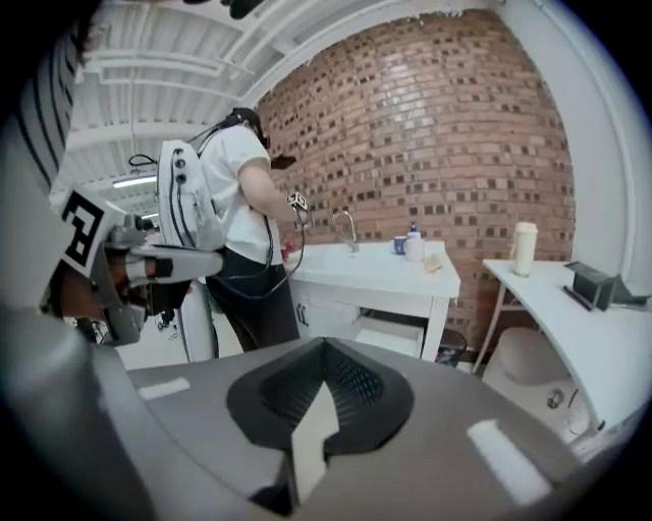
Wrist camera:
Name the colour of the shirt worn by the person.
The shirt is white.
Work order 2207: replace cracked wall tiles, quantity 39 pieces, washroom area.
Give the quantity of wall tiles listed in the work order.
39 pieces
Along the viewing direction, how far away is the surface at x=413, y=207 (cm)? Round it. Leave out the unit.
79
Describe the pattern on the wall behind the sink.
It is a brick pattern with scattered darker bricks among the reddish-brown ones.
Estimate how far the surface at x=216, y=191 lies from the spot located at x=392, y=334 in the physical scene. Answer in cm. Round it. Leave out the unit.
81
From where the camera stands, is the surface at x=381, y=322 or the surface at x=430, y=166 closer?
surface at x=381, y=322
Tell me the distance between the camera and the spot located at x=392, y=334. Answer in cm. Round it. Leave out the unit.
55
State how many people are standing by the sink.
There is one person standing by the sink.
